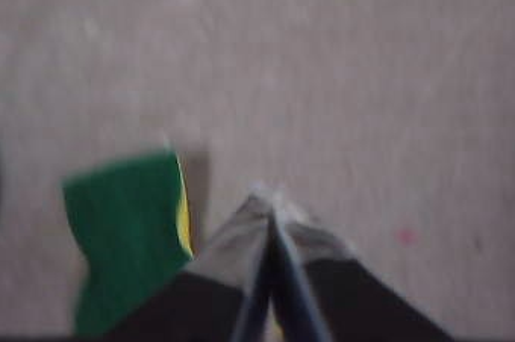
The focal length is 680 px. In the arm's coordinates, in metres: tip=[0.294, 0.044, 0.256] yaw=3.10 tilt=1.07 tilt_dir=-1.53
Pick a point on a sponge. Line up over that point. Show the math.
Sponge: at (129, 238)
Going straight down, the gripper lands: below the picture
Offset right in the picture ≈ -0.104 m
Offset up in the picture ≈ 0.101 m
Picture right, in the arm's axes = (cos(yaw), sin(yaw)) = (cos(3.10), sin(3.10)) = (-0.999, 0.042)
Picture up, in the arm's axes = (-sin(yaw), cos(yaw)) = (-0.042, -0.999)
Move = offset right * picture right + offset up * picture up = -0.104 * (-0.999, 0.042) + 0.101 * (-0.042, -0.999) = (0.100, -0.105) m
New position = tip + move = (0.294, 0.044) + (0.100, -0.105) = (0.394, -0.061) m
Distance to move = sqrt(0.100^2 + (-0.105)^2) = 0.145 m
Lined up before moving (within 0.02 m)? 0.145 >= 0.02, so no
